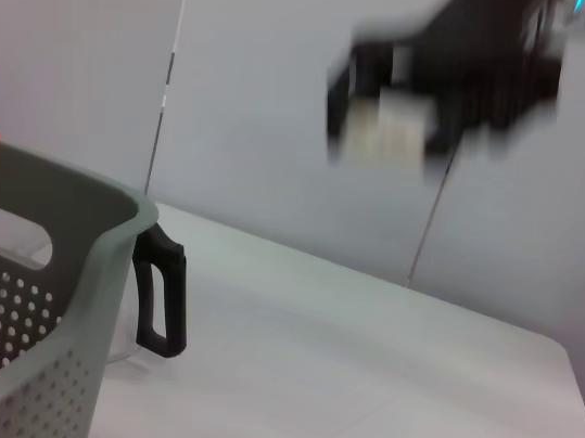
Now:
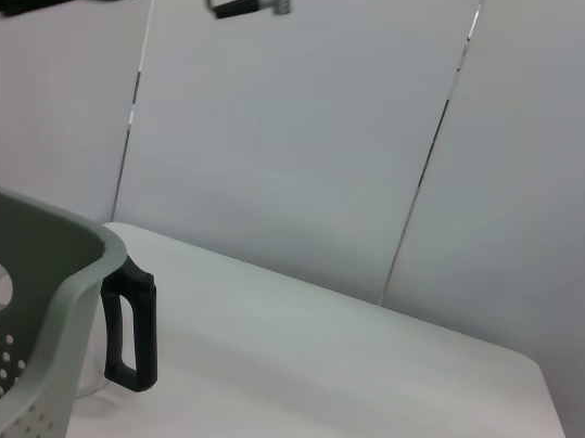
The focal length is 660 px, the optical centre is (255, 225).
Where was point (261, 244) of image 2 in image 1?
[290, 224]
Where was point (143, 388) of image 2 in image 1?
[173, 354]
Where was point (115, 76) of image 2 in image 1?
[150, 56]
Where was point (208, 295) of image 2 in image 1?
[237, 272]
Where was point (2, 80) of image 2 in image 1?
[42, 57]
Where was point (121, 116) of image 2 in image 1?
[153, 98]
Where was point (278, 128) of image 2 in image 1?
[309, 109]
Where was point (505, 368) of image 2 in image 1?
[531, 350]
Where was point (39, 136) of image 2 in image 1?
[76, 113]
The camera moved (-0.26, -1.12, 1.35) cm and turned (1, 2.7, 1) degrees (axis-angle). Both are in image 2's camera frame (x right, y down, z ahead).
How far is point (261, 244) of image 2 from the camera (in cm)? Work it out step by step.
Same point in image 1: (290, 224)
Lens distortion: small
With the camera's turn undone = (290, 224) rotated by (-1, -2.7, -1) degrees = (259, 235)
Shift in y = 235 - 244 = -9 px, too small to triangulate
Depth: about 90.4 cm
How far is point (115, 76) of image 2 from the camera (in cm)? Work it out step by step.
Same point in image 1: (150, 56)
Lens distortion: small
With the camera's turn undone = (150, 56) rotated by (-1, -2.7, -1) degrees = (116, 69)
Shift in y = 69 - 76 = -7 px, too small to triangulate
Depth: about 82.1 cm
